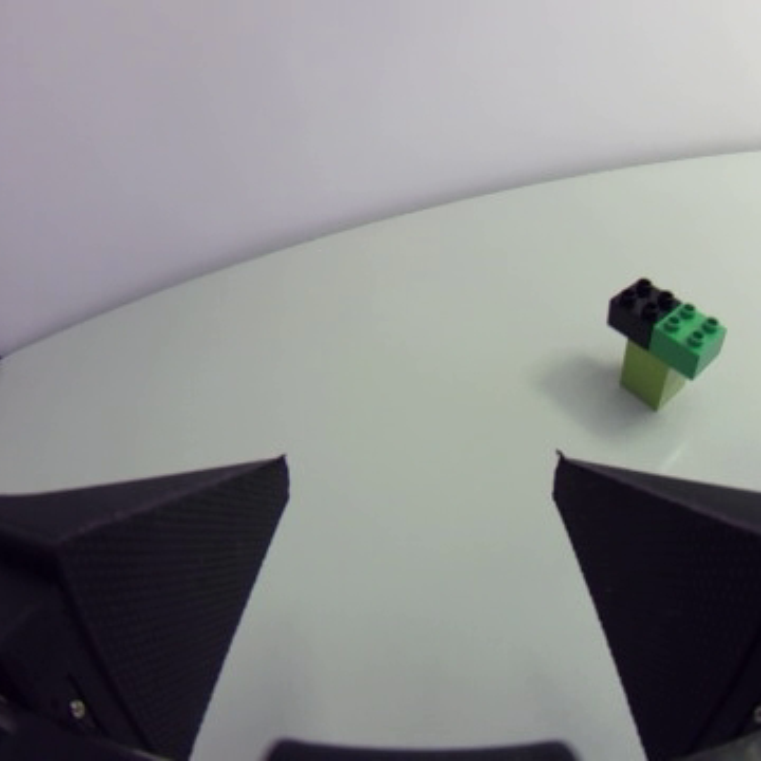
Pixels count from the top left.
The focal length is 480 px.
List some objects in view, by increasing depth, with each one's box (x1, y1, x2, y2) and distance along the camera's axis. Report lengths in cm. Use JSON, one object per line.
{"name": "green toy brick", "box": [649, 304, 727, 378], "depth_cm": 22.1}
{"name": "black toy brick", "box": [609, 277, 681, 349], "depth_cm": 24.3}
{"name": "green toy brick", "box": [619, 340, 687, 410], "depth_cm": 25.8}

